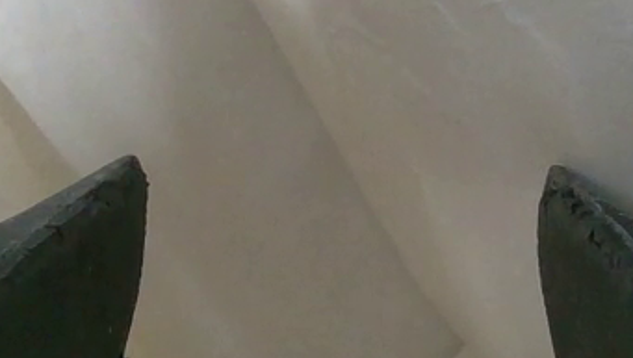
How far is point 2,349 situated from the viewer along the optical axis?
96mm

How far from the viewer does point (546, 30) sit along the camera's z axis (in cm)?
14.8

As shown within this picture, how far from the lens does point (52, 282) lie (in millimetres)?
109

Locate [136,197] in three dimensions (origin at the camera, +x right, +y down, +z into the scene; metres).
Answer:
(-0.031, 0.003, 0.145)

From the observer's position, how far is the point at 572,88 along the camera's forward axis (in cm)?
14.8

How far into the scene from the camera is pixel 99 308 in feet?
0.42

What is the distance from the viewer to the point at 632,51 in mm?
135

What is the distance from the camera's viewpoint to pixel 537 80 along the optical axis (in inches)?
6.06

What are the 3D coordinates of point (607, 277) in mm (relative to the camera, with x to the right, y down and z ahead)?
(38, 13, 104)

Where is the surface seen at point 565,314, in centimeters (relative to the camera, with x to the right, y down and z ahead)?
(4.0, 2.1, 12.8)

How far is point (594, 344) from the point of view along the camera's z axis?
112 mm

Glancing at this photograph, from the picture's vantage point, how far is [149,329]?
0.999 feet
